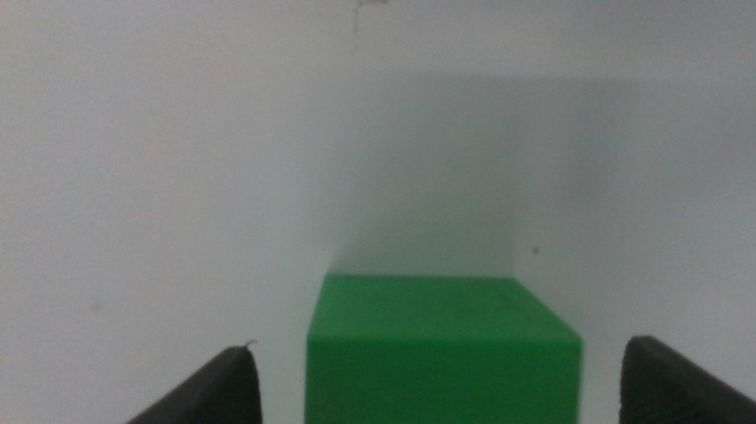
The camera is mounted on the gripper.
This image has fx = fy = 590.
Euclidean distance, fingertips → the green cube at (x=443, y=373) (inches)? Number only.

0.3

